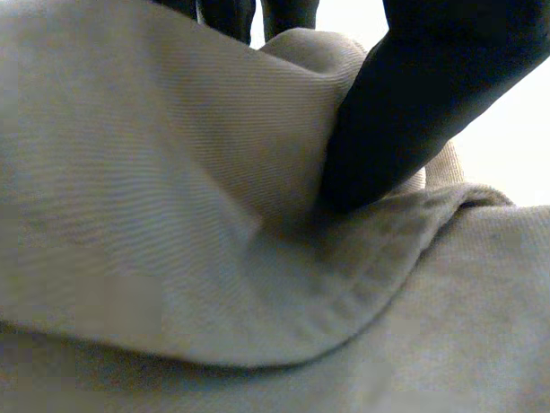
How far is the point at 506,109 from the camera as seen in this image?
701mm

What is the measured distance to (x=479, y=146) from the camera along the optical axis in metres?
0.667

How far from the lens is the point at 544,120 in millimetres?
702

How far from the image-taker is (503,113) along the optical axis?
2.285 feet

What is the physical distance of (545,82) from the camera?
73.3cm

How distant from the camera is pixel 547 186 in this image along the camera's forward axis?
65.6cm
